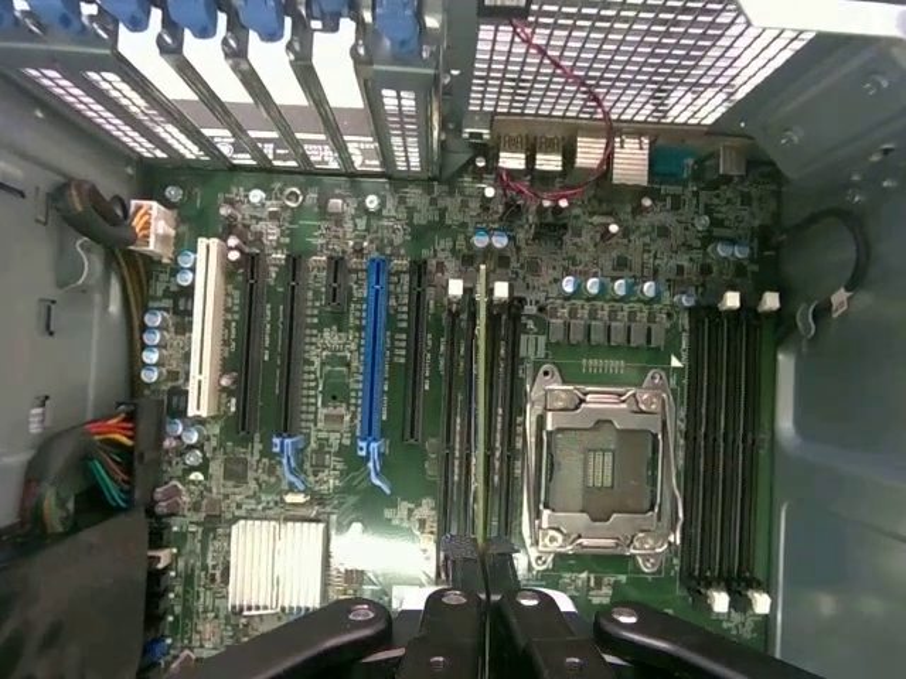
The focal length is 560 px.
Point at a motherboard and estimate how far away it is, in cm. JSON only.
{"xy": [394, 367], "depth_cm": 28.2}
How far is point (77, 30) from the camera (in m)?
0.172
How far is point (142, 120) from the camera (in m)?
0.227
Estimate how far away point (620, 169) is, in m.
0.259
